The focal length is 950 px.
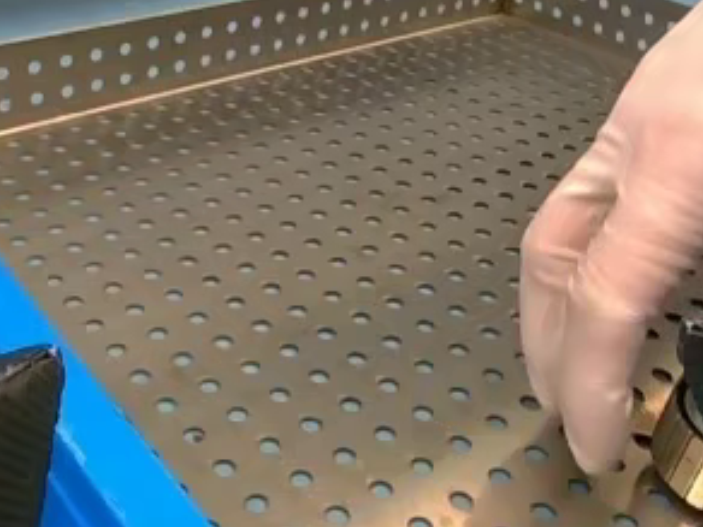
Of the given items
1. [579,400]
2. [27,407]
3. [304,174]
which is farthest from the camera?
[304,174]

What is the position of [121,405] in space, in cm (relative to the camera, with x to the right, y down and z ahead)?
(-6.5, 4.0, 26.6)

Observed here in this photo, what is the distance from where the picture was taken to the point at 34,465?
9.5 cm

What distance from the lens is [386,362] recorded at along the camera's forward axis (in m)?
0.30

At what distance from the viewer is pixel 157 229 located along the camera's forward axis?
0.35m

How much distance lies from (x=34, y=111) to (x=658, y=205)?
292mm

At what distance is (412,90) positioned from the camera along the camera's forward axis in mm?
484

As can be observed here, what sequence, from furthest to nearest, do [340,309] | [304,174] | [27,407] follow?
[304,174]
[340,309]
[27,407]

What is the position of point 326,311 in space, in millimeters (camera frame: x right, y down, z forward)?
(-9, 16, 315)

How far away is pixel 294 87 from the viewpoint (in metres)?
0.47

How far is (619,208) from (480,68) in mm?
299

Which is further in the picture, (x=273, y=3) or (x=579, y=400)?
(x=273, y=3)

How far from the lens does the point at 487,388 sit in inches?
11.42

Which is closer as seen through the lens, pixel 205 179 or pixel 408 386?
pixel 408 386

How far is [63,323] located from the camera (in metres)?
0.29

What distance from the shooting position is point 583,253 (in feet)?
0.81

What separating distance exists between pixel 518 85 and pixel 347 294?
22.3cm

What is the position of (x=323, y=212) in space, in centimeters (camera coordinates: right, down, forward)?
(-1.1, -2.0, 37.1)

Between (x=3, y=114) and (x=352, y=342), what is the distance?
20.8cm

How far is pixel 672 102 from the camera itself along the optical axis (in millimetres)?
225

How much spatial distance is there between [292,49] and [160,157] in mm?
129

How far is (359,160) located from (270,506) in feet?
0.66

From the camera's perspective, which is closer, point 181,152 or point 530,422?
point 530,422
